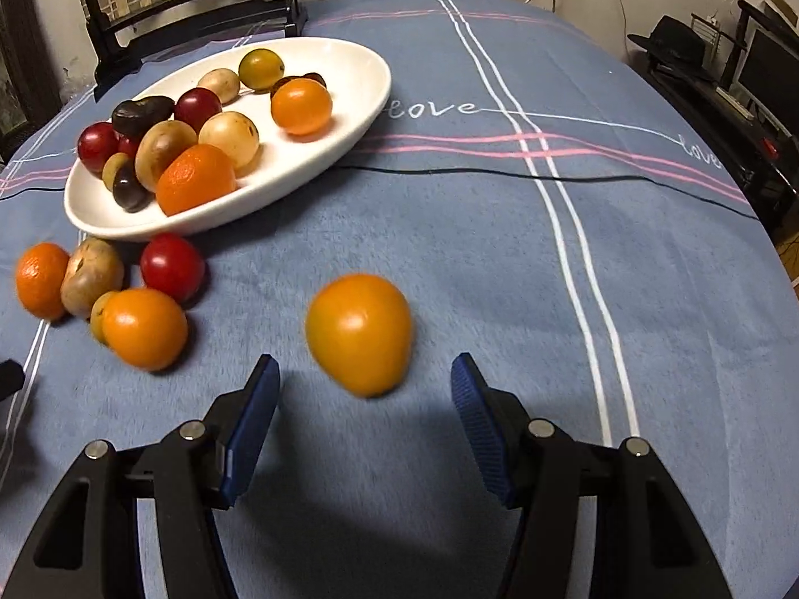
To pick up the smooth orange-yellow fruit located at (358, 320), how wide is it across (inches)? 1.5
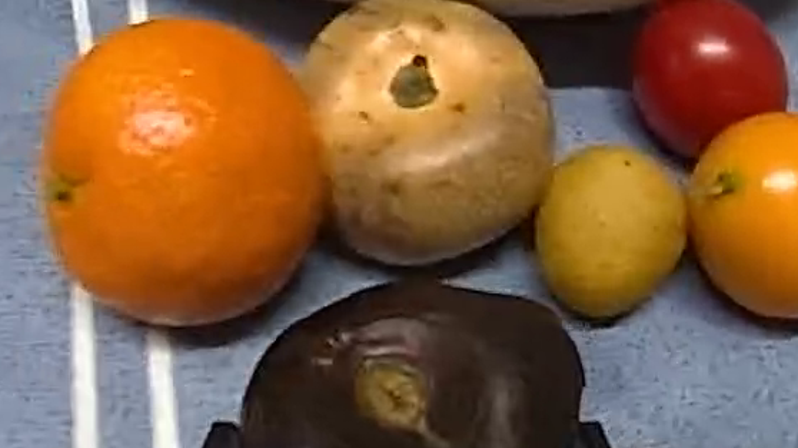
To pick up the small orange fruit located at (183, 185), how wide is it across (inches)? 1.6
